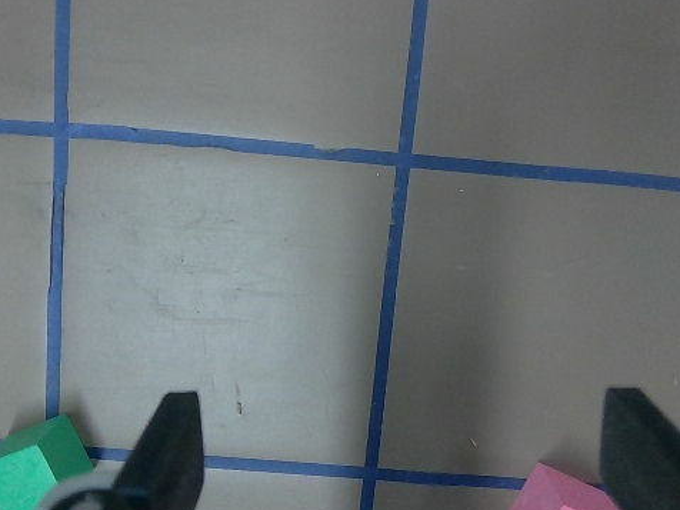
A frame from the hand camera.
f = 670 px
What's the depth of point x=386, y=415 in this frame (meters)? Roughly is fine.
approx. 0.50 m
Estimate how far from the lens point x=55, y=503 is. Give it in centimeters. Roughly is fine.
approx. 10 cm
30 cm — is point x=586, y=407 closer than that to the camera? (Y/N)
N
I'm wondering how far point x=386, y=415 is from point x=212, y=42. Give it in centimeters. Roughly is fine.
approx. 30 cm
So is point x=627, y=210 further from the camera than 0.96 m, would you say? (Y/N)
N
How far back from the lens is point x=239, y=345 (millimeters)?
approx. 492 mm
